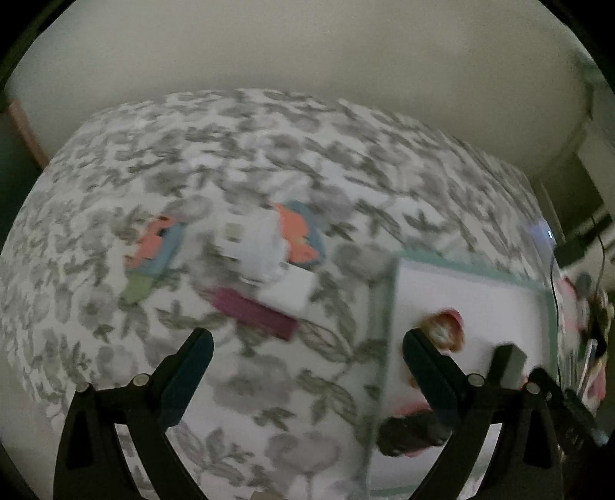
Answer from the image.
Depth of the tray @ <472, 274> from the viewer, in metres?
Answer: 0.225 m
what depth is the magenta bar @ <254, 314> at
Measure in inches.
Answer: 8.0 in
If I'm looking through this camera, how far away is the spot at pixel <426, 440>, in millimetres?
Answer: 121 mm
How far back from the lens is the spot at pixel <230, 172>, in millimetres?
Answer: 270 mm
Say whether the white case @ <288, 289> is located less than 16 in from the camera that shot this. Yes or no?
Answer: yes
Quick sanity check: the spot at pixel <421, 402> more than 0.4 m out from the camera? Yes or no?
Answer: no
